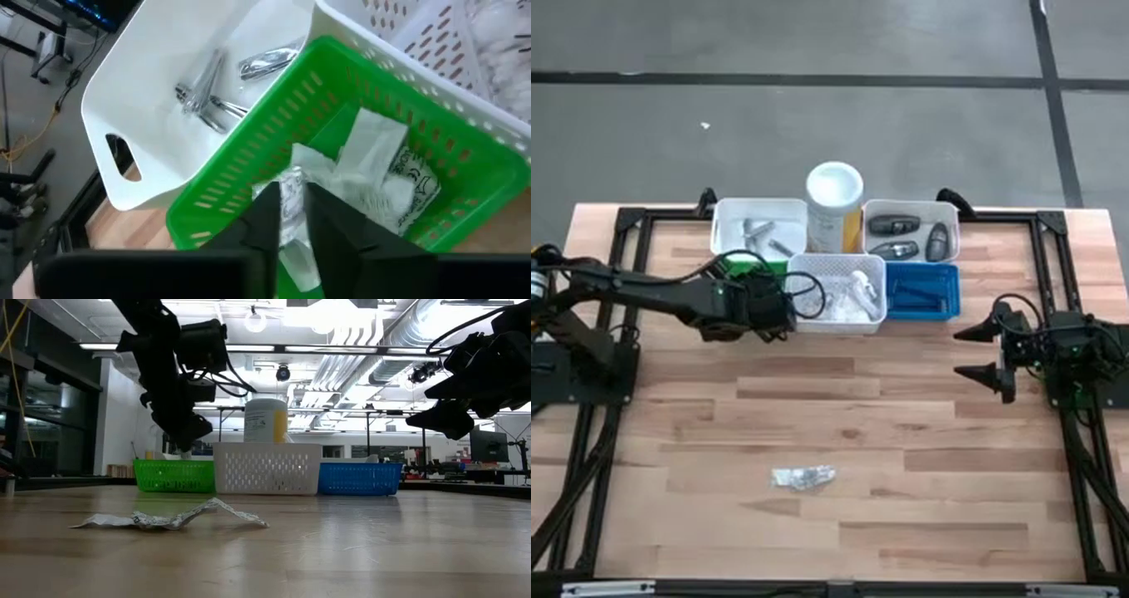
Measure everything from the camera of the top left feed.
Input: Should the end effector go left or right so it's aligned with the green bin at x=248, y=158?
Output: left
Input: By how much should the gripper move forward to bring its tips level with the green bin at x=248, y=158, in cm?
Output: 7.2 cm
